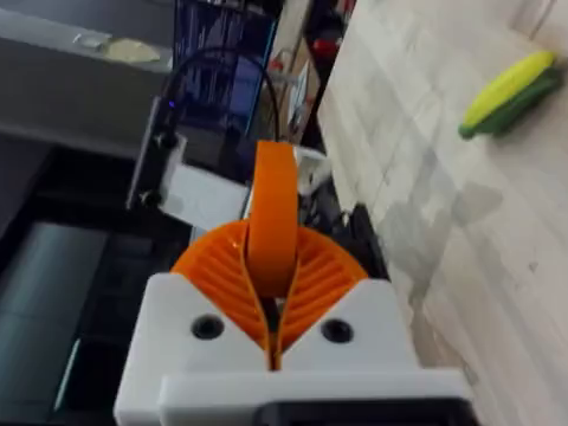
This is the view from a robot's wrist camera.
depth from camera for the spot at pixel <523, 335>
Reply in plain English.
From the viewpoint of this photo, the spot at pixel <523, 335> is 12.8 in away.
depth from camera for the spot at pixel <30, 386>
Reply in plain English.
From the viewpoint of this photo, the spot at pixel <30, 386> is 72.8 in away.
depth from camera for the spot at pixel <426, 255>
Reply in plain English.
From the viewpoint of this photo, the spot at pixel <426, 255> is 18.6 in away.
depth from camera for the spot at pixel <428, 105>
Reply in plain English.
From the viewpoint of this photo, the spot at pixel <428, 105> is 20.7 in away.
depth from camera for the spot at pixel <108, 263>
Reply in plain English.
From the viewpoint of this photo, the spot at pixel <108, 263> is 88.6 in away.
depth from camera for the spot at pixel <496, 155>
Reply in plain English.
From the viewpoint of this photo, the spot at pixel <496, 155> is 15.4 in away.
